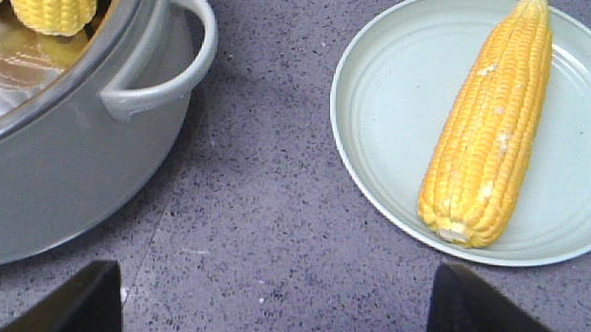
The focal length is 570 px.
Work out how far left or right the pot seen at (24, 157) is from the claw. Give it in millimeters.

It comes to 109 millimeters to the left.

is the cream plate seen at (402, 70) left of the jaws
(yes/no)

No

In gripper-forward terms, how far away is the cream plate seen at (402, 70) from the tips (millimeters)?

About 287 millimeters along the axis.

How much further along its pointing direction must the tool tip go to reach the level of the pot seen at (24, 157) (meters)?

0.133 meters more.

